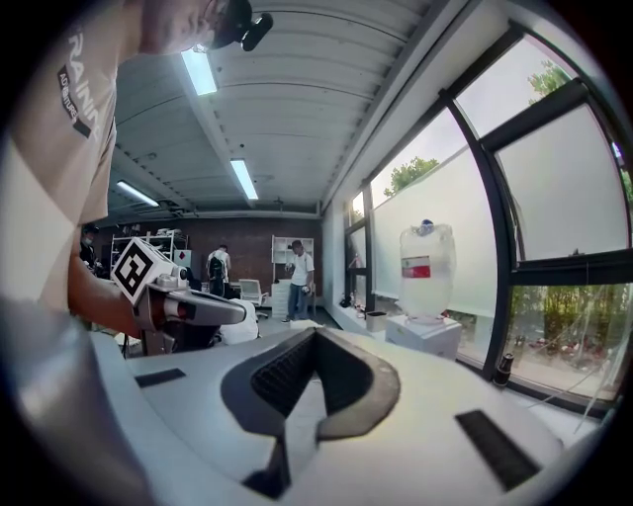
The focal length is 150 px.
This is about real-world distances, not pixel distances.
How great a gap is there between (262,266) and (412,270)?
371.7 centimetres

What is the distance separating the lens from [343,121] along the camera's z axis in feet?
4.88

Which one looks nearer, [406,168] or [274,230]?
[406,168]

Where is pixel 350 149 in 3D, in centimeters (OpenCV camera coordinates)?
(45.3, -149.5, 185.8)

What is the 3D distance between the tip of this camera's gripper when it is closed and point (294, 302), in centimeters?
279.9

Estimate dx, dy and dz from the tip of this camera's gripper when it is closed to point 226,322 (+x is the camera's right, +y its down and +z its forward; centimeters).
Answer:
(-11.2, 3.5, 6.0)

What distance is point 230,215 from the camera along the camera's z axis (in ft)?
11.70

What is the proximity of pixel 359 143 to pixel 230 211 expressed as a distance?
11.104 feet

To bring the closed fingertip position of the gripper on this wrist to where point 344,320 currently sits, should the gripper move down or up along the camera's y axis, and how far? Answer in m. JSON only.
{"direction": "down", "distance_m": 1.063}

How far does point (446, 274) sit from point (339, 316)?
2.34m

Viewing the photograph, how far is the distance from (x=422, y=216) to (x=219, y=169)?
10.689 feet

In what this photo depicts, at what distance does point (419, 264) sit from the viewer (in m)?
0.61

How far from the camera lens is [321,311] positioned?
366.0 cm

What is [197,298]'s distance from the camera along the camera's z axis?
0.15 m

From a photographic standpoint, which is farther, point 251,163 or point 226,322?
point 251,163

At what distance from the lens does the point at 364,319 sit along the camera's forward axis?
2.02 m

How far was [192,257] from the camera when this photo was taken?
120.25 inches

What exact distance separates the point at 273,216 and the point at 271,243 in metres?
0.72

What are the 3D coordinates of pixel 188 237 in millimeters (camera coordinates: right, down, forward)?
(-3703, -478, 3458)

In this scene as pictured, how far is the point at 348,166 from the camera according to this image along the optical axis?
214.3 centimetres

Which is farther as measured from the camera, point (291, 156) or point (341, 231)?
point (341, 231)

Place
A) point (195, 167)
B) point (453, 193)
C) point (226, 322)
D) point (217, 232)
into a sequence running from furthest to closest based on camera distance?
point (217, 232) > point (195, 167) > point (453, 193) > point (226, 322)

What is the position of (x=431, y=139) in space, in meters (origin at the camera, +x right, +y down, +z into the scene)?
(1.091, -1.110, 1.029)

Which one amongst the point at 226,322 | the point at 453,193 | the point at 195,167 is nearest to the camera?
the point at 226,322

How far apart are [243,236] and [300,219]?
1.61 meters

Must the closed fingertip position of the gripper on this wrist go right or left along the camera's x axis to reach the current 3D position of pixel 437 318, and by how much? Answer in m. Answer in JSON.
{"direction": "right", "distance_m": 0.586}

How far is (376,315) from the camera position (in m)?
1.70
